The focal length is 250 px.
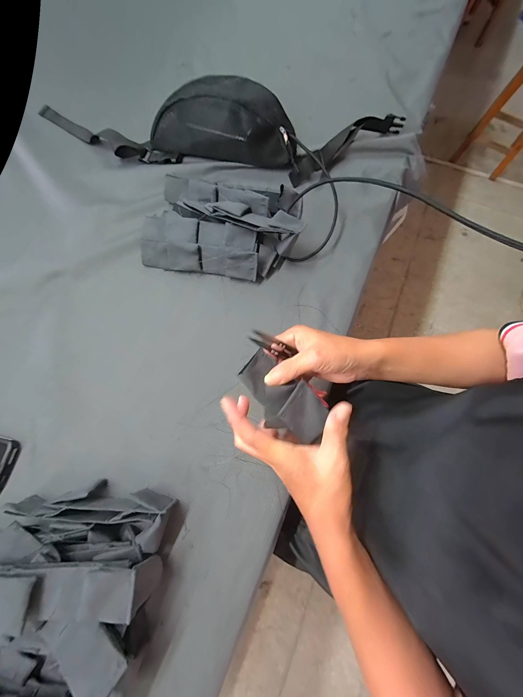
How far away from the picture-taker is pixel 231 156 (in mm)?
507

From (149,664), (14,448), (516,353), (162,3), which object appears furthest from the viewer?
(162,3)

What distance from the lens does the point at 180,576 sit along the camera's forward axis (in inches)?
12.71

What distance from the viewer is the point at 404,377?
0.948ft

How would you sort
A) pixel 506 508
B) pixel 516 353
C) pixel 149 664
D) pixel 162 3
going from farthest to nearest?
pixel 162 3, pixel 149 664, pixel 516 353, pixel 506 508

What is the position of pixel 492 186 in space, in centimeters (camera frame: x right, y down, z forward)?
(137.3, -96.4, 151.0)

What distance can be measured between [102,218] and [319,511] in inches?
22.33

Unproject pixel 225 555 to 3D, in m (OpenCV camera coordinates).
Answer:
(-0.047, 0.272, 0.333)

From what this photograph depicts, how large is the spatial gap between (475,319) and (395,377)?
1443 millimetres

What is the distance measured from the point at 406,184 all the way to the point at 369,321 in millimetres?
829

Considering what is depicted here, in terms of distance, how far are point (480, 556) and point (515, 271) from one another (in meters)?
1.817

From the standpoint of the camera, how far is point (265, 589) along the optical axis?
3.450 feet

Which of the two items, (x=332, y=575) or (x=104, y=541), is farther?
(x=104, y=541)

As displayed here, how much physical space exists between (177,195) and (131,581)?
21.82 inches

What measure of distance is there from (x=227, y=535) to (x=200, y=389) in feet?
0.653

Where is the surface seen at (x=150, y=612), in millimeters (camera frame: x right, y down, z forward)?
(-138, 326, 313)

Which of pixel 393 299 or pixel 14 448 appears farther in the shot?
pixel 393 299

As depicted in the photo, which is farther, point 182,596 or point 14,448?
point 14,448

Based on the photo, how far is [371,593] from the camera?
0.207 meters

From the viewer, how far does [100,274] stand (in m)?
0.448

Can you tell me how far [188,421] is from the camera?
1.224 feet

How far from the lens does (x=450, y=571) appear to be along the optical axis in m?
0.171

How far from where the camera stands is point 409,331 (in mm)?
1261
